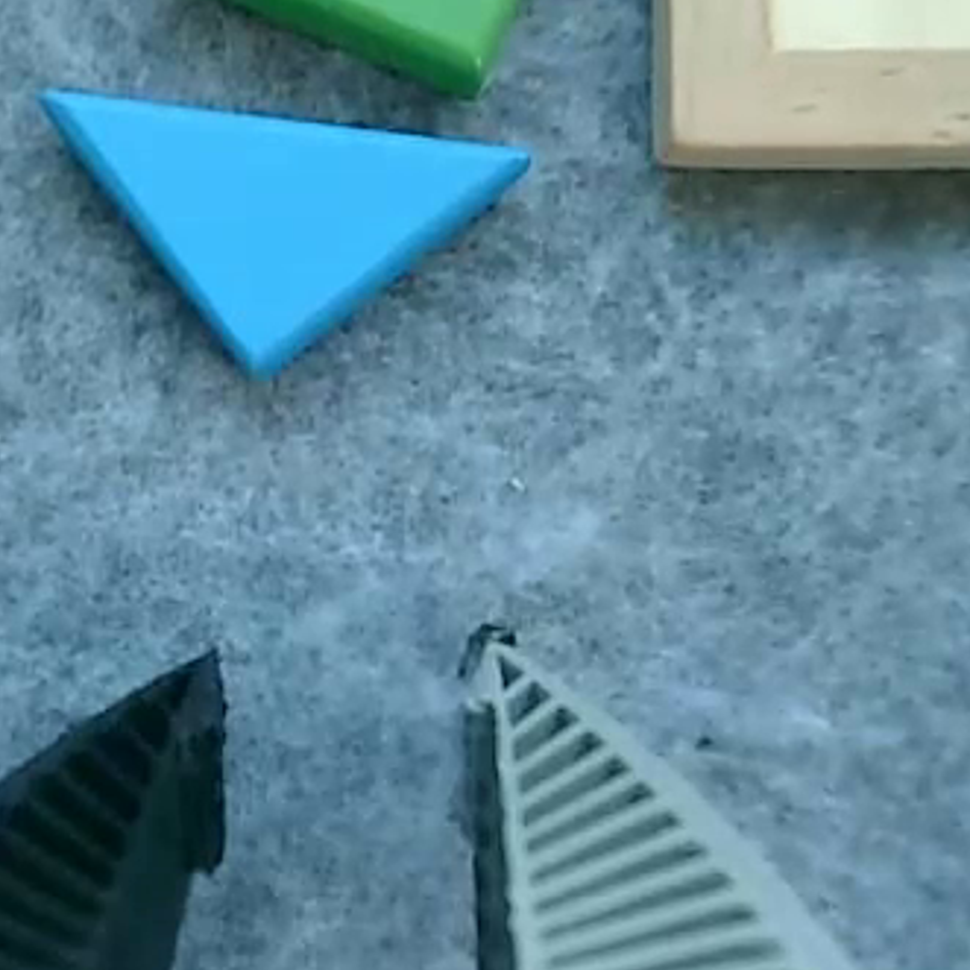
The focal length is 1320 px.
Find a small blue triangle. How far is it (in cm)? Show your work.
Pixel: (279, 206)
Opposite edges: (254, 373), (287, 117)
Apparent size = sqrt((287 - 254)**2 + (373 - 117)**2) = 258 px
Real size ~ 2.4 cm
Depth = focal length * real size / apparent size = 1320 * 2.4 / 258 = 12.3 cm
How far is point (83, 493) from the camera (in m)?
0.128
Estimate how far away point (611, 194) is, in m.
0.130
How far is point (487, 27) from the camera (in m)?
0.121
